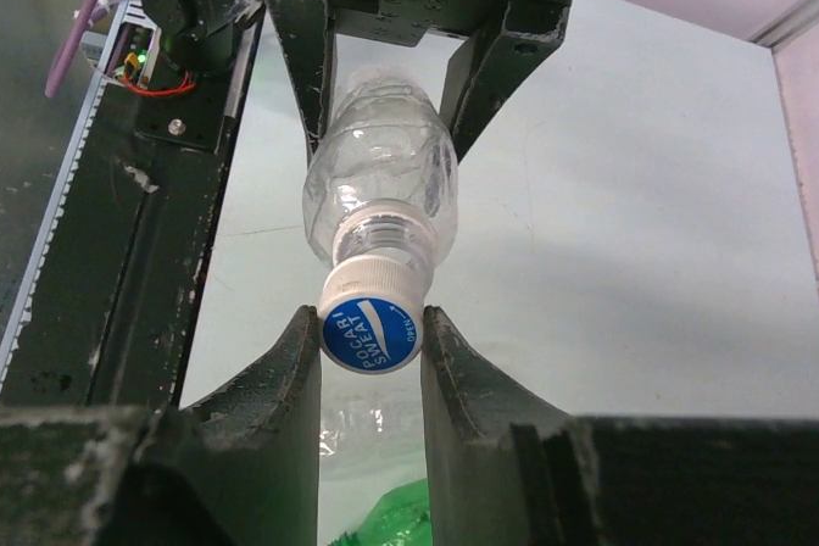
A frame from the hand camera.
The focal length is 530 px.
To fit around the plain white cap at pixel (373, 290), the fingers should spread 2.6cm.
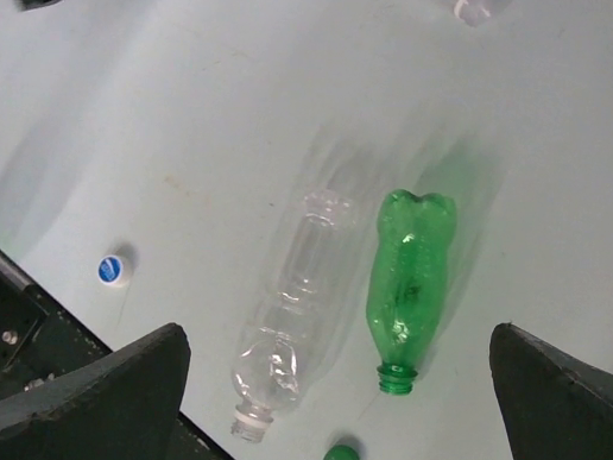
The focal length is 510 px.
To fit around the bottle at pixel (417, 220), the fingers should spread 5.9cm.
